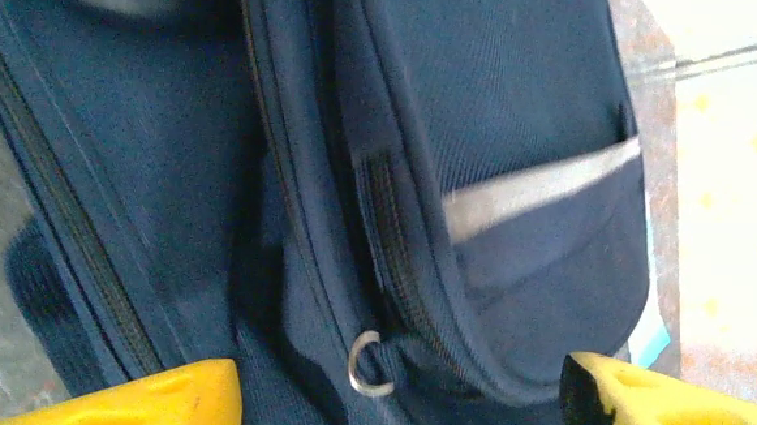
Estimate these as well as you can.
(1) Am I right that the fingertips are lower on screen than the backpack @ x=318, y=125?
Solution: Yep.
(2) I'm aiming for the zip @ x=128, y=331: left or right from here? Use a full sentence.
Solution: In this image, the zip @ x=128, y=331 sits on the gripper's left.
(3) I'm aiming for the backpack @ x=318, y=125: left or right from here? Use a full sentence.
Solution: In this image, the backpack @ x=318, y=125 sits on the gripper's left.
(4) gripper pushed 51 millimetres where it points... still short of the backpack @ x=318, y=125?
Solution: Nope.
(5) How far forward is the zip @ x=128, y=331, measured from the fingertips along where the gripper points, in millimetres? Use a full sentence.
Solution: Only counting the approach direction, the zip @ x=128, y=331 is forward of the fingertip plane by 17 millimetres.
